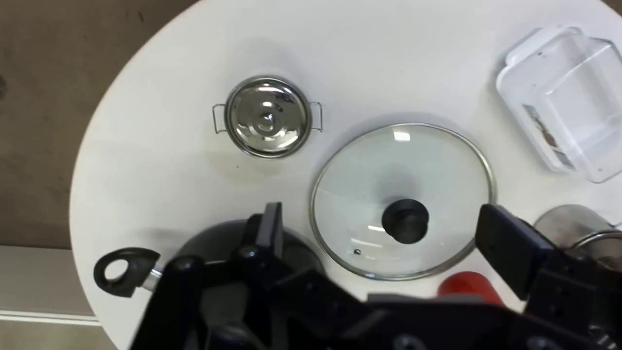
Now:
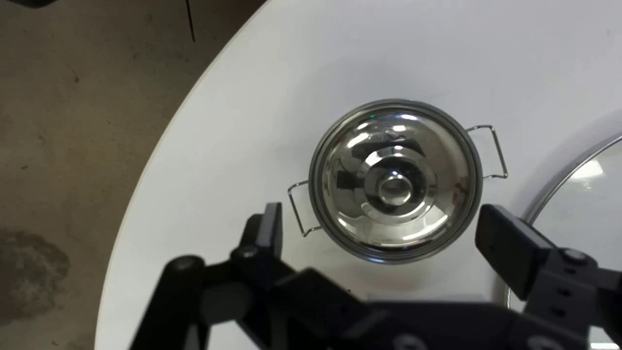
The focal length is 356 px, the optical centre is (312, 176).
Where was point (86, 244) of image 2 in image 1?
[25, 74]
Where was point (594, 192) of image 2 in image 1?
[374, 151]
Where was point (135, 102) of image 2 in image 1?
out of view
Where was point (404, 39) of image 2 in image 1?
[304, 40]
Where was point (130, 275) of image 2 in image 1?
[108, 128]
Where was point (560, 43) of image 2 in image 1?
[381, 71]
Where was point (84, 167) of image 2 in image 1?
out of view
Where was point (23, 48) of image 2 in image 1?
out of view
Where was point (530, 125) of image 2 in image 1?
[355, 109]
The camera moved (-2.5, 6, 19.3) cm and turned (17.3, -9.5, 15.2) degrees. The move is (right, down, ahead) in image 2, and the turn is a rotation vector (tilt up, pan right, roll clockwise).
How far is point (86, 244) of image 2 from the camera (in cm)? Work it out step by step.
In image 1: (25, 74)
Lens distortion: small
Corrected for the turn = (25, 74) rotated by (-17.3, 9.5, -15.2) degrees = (112, 250)
Disparity in x = 112 - 86 = 26 px
Pixels from centre = 112 - 312 = -200 px
Depth = (focal length * move right - pixels from centre * move ahead) / disparity = (356 * (-2.5) - (-200) * 19.3) / 26 = (-890 - (-3860)) / 26 = 2970 / 26 = 114.2 cm
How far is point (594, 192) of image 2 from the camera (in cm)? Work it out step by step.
In image 1: (374, 151)
Lens distortion: small
Corrected for the turn = (374, 151) rotated by (-17.3, 9.5, -15.2) degrees = (444, 235)
Disparity in x = 444 - 594 = -150 px
Pixels from centre = 444 - 312 = 132 px
Depth = (focal length * move right - pixels from centre * move ahead) / disparity = (356 * (-2.5) - 132 * 19.3) / (-150) = (-890 - 2547.6) / (-150) = -3437.6 / (-150) = 22.9 cm
